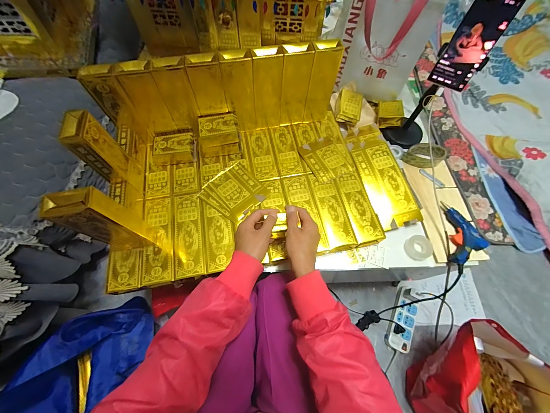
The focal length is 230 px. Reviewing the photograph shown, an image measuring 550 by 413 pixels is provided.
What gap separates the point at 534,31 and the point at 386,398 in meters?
2.062

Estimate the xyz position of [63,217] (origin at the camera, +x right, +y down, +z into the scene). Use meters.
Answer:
(-0.297, 0.015, 0.327)

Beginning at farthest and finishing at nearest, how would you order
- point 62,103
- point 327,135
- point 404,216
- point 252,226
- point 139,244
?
point 62,103, point 327,135, point 404,216, point 139,244, point 252,226

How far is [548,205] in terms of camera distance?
0.836 metres

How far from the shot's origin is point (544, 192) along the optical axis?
0.835m

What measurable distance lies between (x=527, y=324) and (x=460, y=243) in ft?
2.029

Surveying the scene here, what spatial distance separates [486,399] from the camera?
59.9cm

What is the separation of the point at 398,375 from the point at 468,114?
3.878 ft

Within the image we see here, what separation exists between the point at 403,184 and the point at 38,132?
3.207 ft

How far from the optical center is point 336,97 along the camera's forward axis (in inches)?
27.26

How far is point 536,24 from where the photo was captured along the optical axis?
127.9 centimetres

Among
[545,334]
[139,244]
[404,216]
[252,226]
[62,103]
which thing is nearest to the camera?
[252,226]

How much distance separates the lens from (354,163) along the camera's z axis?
591 mm

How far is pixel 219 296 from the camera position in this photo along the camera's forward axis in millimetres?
333

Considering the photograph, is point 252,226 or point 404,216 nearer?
point 252,226

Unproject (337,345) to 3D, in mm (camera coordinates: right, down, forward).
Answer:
(84, 188, 315)

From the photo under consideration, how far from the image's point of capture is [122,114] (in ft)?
1.742

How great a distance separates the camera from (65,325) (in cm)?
61.9

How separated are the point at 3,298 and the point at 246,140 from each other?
59.4cm

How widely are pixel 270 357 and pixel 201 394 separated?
5.52 inches

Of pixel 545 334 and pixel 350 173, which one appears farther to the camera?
pixel 545 334

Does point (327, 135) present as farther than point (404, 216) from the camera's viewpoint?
Yes

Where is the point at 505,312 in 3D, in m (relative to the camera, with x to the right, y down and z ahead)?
(0.801, 0.369, 0.810)
